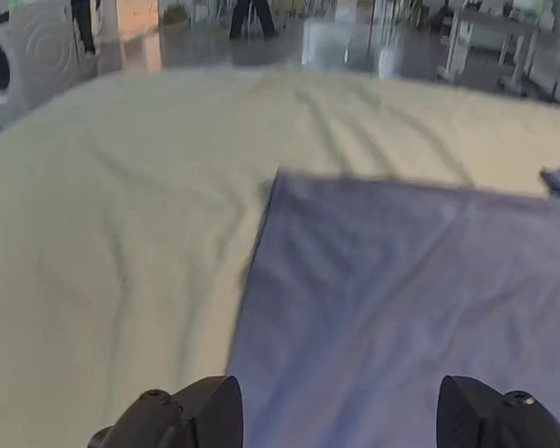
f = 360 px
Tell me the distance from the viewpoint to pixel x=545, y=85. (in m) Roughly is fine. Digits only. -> 2.93
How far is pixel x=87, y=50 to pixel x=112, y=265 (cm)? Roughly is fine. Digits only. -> 476
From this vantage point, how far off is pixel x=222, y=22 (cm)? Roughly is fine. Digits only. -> 577
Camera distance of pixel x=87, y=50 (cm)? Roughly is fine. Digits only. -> 384
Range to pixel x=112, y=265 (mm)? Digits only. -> 358
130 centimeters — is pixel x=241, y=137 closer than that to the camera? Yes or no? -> Yes
